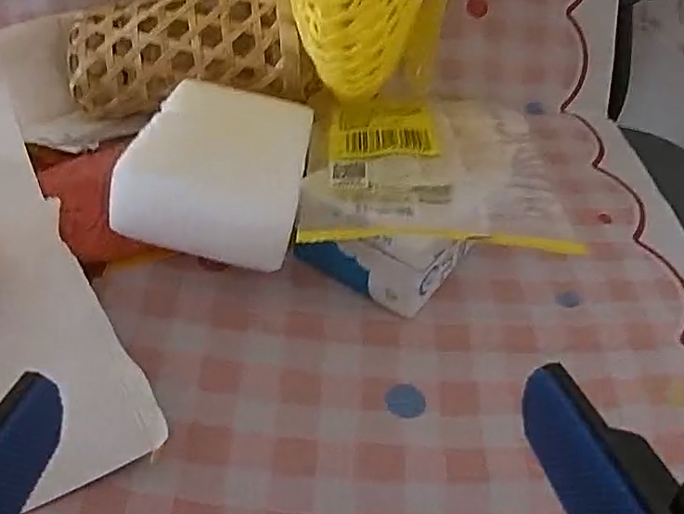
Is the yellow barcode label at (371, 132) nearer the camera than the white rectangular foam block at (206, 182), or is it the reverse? the white rectangular foam block
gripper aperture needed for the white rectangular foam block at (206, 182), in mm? 68mm
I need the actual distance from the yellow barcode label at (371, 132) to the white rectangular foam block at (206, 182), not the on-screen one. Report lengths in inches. 3.6in
